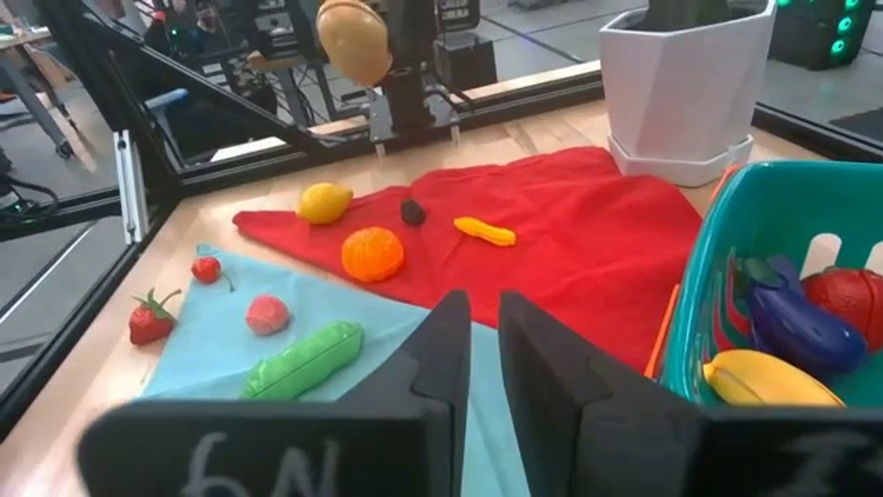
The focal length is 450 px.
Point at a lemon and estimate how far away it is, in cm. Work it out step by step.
Position in the image: (326, 198)
Opposite edges: (303, 192), (343, 212)
Size in pixels = √((343 - 303)² + (212 - 192)²) = 45 px
Real size ≈ 4.7 cm
Distance = focal length · real size / size in pixels = 450 · 4.7 / 45 = 47.0 cm
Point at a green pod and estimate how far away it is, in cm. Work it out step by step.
Position in the image: (295, 370)
Opposite edges: (292, 345), (315, 386)
Size in pixels = √((315 - 292)² + (386 - 345)²) = 47 px
Real size ≈ 3.1 cm
Distance = focal length · real size / size in pixels = 450 · 3.1 / 47 = 29.7 cm
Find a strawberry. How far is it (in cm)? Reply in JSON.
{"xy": [152, 322], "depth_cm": 37.2}
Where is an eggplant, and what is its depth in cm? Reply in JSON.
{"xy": [798, 332], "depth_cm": 22.9}
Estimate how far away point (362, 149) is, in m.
0.64
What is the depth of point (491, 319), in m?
0.32
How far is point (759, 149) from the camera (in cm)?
45.1
